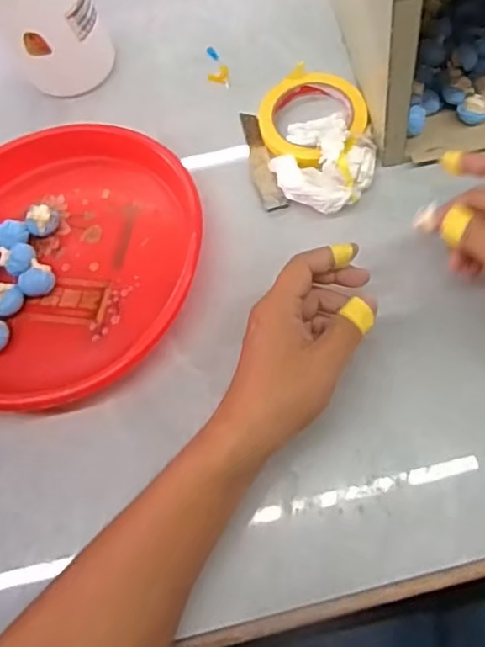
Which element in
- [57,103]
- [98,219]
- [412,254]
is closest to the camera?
[412,254]

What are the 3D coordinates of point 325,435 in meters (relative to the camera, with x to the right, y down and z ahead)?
(0.066, 0.078, 0.495)

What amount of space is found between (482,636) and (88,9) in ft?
2.159

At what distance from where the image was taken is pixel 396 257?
0.525 m

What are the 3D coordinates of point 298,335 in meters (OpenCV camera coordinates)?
(0.040, 0.004, 0.432)

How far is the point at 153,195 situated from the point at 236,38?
0.215 m

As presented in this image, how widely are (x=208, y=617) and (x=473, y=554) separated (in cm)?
18.2

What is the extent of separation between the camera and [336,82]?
1.854 feet

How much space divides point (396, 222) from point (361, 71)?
0.181 meters

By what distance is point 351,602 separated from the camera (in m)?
0.465

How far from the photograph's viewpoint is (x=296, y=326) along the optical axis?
43.2 centimetres

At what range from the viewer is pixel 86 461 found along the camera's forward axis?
0.511 metres

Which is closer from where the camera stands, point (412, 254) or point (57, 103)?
point (412, 254)

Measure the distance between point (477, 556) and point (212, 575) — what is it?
0.595 ft

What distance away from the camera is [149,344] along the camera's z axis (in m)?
0.502

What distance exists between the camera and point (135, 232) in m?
0.564

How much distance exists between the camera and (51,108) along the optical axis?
63.8 cm

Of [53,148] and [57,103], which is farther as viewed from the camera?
[57,103]

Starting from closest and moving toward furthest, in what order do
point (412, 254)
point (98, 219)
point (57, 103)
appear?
point (412, 254), point (98, 219), point (57, 103)

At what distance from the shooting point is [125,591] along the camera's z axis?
416mm

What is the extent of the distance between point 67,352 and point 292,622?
0.840 feet

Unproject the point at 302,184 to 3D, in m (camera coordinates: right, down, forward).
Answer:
(0.052, -0.122, 0.517)

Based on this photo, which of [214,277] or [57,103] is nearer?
[214,277]
